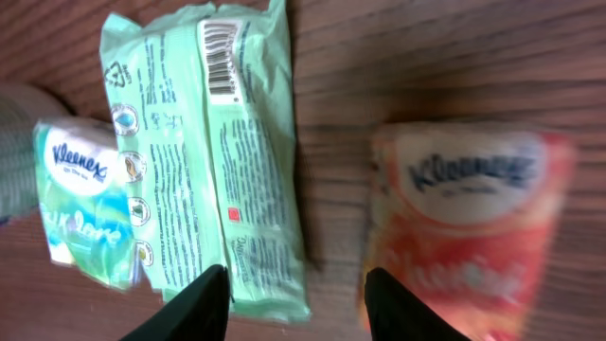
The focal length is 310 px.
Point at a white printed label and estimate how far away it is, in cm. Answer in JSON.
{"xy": [472, 174], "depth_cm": 8.3}
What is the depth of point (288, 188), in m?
0.116
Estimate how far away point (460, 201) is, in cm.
8.7
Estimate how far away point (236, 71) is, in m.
0.101
